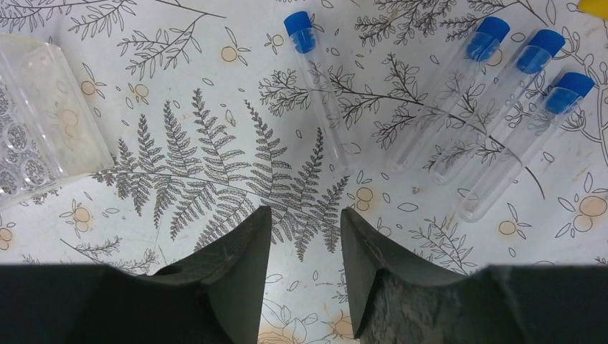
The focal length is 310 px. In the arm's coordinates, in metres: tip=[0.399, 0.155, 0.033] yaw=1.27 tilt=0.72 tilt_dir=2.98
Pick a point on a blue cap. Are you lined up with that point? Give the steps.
Blue cap: at (575, 84)
Spot straight below the gripper: (311, 199)
Error right in the picture: about 0.123 m
Error up in the picture: about 0.060 m
Picture right, in the arm's axes = (cos(yaw), sin(yaw)) = (cos(1.27), sin(1.27)) = (0.296, 0.955)
Picture up, in the arm's axes = (-sin(yaw), cos(yaw)) = (-0.955, 0.296)
Move = error right * picture right + error up * picture up = 0.123 * (0.296, 0.955) + 0.060 * (-0.955, 0.296) = (-0.021, 0.135) m
Target = tip + move = (0.399, 0.155) + (-0.021, 0.135) = (0.378, 0.290) m
Distance to move = sqrt((-0.021)^2 + 0.135^2) = 0.137 m
Lined up (within 0.02 m)? 0.137 >= 0.02, so no
